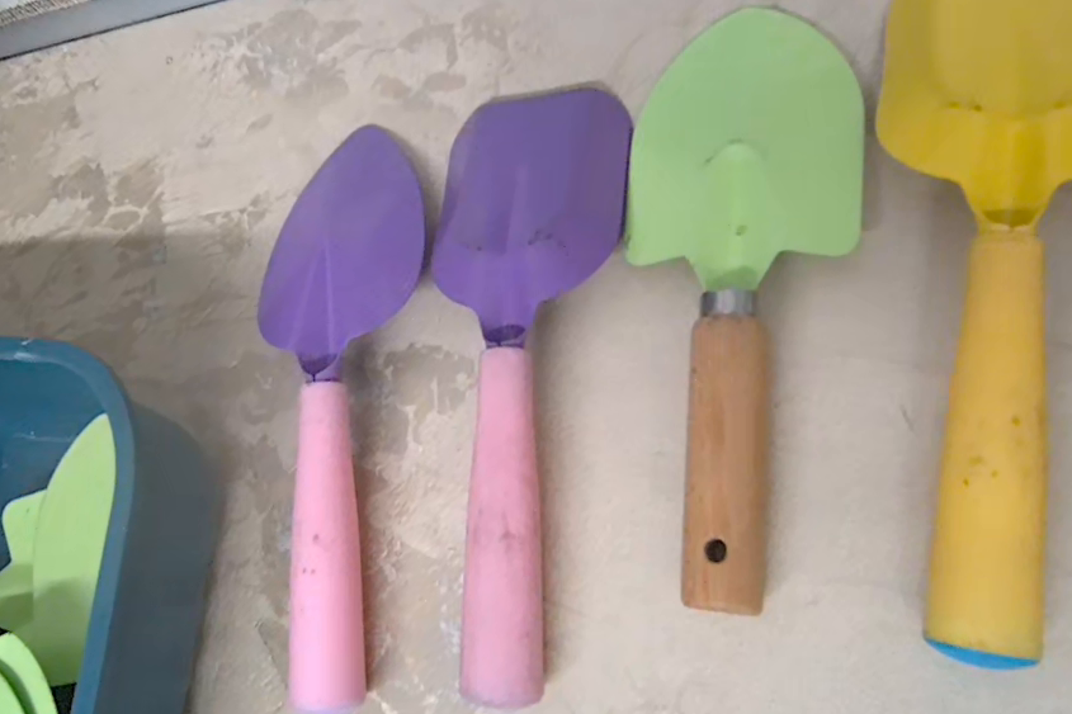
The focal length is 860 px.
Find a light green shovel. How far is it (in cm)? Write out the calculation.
Location: (750, 127)
Edge pixels: (726, 610), (752, 8)
Span in pixels = √((752 − 726)² + (610 − 8)²) = 603 px
Real span ≈ 19.2 cm
Distance from the camera = focal length × real span ÷ span in pixels = 860 × 19.2 ÷ 603 = 27.4 cm
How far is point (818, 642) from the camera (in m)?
0.24
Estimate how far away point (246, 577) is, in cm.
32.1
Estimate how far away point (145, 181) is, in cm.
40.3
